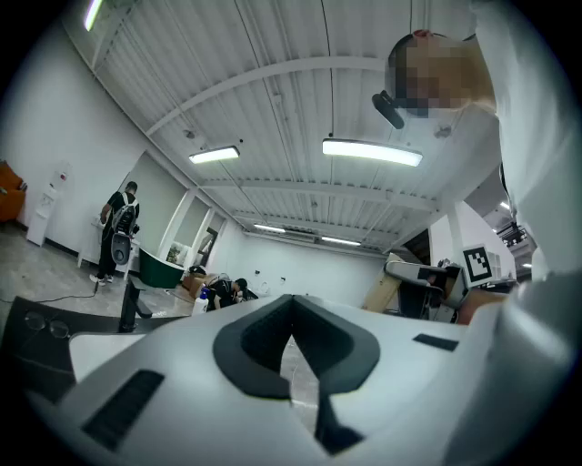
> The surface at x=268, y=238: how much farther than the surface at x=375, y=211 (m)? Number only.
2.22
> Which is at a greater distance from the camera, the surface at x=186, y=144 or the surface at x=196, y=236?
surface at x=196, y=236
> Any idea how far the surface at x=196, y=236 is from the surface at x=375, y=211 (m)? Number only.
5.05
